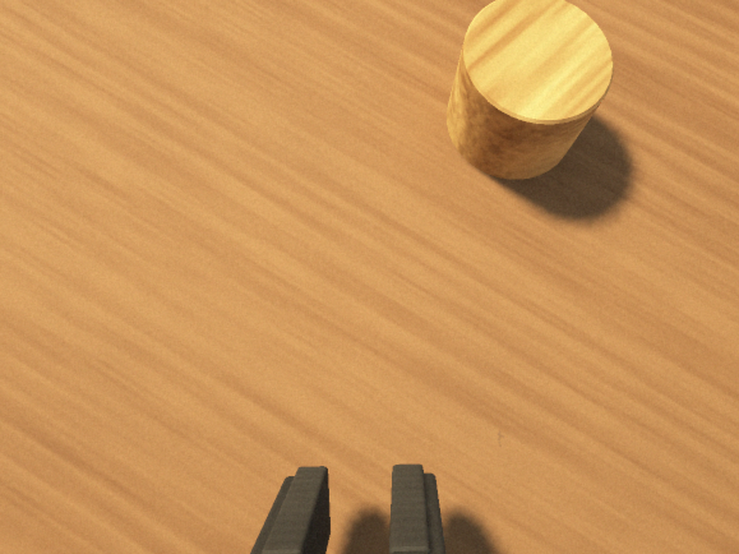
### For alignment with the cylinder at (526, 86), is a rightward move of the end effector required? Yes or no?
Yes

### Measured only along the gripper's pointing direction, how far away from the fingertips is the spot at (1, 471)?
~1.4 cm

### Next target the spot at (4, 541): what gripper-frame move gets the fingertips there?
Left: 8.7 cm; down: 1.5 cm; forward: 0.8 cm

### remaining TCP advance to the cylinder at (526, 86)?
~3.1 cm

